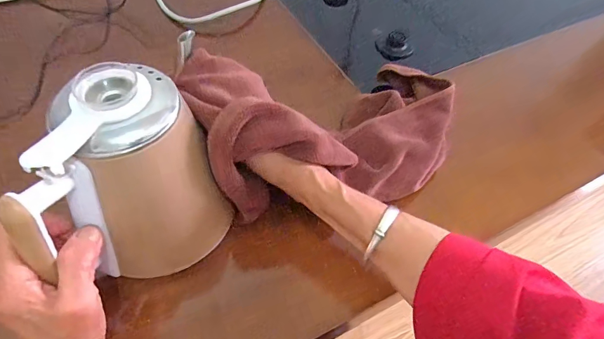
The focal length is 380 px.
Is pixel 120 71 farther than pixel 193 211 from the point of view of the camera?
No

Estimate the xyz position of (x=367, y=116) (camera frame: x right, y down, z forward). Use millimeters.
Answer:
(75, -61, 437)

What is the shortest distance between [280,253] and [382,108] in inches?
7.86

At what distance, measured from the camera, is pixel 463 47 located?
1.29 m

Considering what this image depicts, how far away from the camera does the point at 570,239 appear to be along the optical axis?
5.028ft

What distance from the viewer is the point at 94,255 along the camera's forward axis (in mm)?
265

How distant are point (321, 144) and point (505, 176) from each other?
1.10 meters

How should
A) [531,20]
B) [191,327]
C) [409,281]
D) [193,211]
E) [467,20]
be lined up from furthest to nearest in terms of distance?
[467,20]
[531,20]
[191,327]
[193,211]
[409,281]

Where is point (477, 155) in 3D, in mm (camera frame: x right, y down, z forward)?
(590, -47, 1282)

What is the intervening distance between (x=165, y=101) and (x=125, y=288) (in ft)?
0.64

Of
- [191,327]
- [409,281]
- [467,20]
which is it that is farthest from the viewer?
[467,20]

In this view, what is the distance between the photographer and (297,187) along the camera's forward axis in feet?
1.02

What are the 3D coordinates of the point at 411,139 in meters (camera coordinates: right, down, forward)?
(0.117, -0.032, 0.408)

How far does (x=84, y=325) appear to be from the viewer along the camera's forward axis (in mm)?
260

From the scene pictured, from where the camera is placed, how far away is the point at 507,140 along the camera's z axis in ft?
3.78

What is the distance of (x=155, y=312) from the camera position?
36.9 centimetres

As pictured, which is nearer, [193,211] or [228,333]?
[193,211]

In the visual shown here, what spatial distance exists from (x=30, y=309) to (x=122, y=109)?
0.14 m

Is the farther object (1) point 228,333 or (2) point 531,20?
(2) point 531,20

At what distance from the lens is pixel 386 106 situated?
430 millimetres

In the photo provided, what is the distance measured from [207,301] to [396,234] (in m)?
0.22

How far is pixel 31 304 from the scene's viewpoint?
0.787 ft

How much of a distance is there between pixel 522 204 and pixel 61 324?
1.28m
